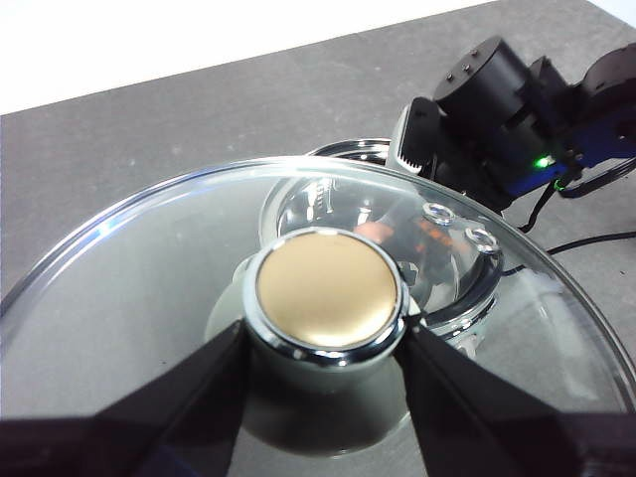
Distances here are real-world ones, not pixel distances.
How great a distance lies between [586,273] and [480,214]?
0.45m

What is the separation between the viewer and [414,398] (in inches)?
4.40

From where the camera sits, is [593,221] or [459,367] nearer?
[459,367]

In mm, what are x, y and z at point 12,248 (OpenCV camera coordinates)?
(-401, 13, 581)

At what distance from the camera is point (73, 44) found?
27.14 inches

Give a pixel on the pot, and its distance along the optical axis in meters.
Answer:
[397, 239], 0.215 meters

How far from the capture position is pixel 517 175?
1.091 ft

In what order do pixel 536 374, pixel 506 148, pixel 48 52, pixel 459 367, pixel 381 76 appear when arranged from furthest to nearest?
pixel 381 76 → pixel 48 52 → pixel 536 374 → pixel 506 148 → pixel 459 367

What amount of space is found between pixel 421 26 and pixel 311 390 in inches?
38.69

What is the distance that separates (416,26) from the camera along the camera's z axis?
3.098 ft

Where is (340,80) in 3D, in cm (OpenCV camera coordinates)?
(2.7, -28.6, 81.7)

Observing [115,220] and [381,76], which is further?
[381,76]

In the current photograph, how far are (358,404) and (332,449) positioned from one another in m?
0.01

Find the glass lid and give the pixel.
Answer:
(130, 288)

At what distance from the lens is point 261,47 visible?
84.0cm

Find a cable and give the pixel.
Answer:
(600, 238)

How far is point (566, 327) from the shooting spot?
18.6 cm

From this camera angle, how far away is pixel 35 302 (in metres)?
0.18

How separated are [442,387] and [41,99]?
840mm

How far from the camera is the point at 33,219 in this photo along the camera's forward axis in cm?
61.3
